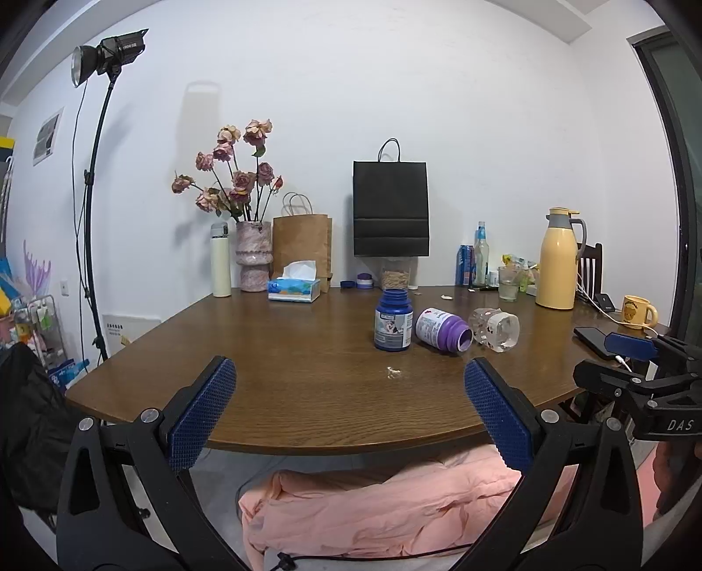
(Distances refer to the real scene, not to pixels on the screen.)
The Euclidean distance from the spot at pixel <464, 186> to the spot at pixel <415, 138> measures 11.0 inches.
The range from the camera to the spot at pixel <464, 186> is 38.7 inches.
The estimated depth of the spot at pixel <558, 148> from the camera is 39.1 inches.
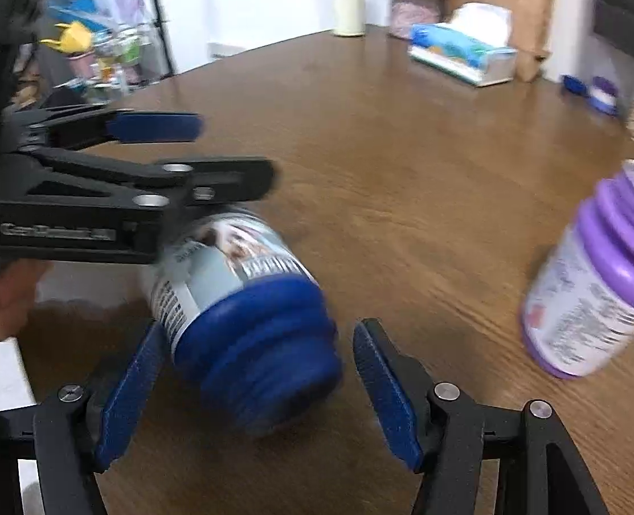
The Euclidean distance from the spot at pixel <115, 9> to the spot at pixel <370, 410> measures 96.1 inches.
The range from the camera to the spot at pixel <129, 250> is 3.4 inches.
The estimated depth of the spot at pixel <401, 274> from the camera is 7.6 inches.
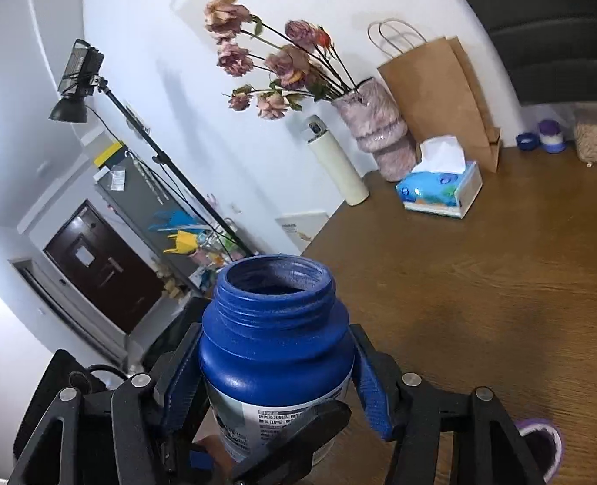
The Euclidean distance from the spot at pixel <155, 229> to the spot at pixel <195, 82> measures 75.1 inches.
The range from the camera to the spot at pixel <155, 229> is 95.9 inches.
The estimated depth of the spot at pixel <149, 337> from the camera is 128.4 inches.
